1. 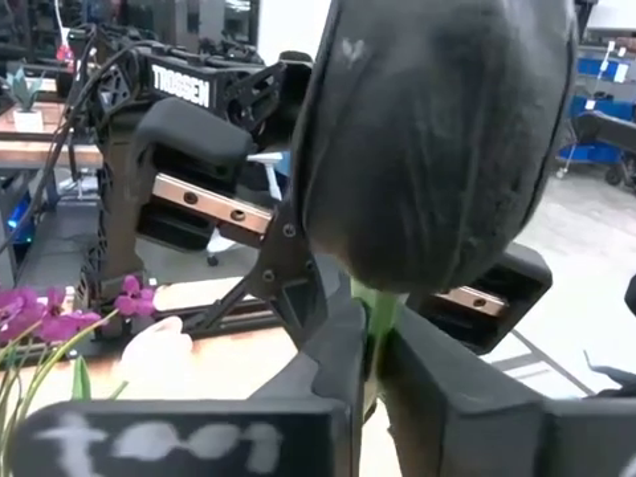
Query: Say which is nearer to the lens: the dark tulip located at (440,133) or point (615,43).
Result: dark tulip located at (440,133)
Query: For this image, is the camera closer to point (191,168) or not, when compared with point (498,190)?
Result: No
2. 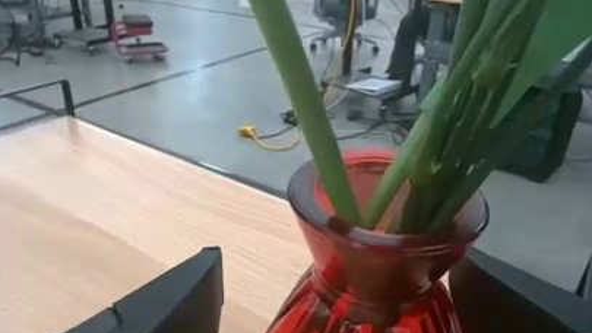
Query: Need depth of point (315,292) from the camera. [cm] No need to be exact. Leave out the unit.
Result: 10
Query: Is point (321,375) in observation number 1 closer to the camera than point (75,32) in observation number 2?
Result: Yes
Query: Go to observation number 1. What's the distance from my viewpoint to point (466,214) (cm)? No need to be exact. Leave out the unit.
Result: 8
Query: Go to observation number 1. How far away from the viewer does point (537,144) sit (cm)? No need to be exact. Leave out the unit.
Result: 7
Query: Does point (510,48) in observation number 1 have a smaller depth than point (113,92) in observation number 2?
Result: Yes
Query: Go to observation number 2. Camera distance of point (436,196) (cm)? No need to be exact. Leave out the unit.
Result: 8
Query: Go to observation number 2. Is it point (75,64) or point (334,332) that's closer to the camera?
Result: point (334,332)
